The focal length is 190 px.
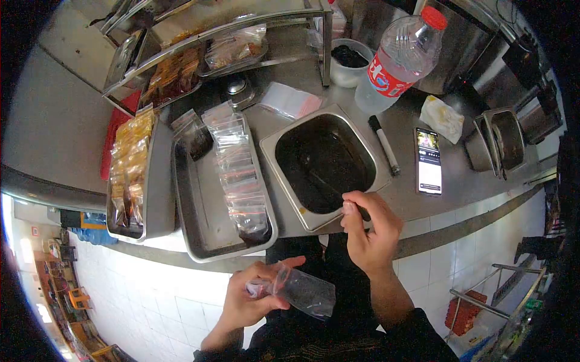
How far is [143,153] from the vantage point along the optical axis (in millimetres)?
316

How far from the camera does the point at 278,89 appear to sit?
1.413 ft

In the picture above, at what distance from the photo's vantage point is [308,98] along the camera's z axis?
420 millimetres

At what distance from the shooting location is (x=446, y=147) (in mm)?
352

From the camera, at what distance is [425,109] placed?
364 millimetres

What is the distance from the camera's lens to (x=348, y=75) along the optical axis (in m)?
0.39

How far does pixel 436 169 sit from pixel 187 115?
604 millimetres

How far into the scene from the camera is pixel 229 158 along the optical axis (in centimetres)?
36.6

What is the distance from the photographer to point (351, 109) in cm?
44.5

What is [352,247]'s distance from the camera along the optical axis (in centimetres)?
22.4

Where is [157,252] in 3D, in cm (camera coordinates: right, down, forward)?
(-127.6, 72.5, 139.3)

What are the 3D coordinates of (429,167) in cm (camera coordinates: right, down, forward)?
(34.2, -2.7, 35.2)

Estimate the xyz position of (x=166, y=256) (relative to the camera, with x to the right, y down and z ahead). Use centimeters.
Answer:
(-116.7, 74.8, 140.4)

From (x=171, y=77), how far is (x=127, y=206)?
370 mm

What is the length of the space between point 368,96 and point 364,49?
13.8 centimetres
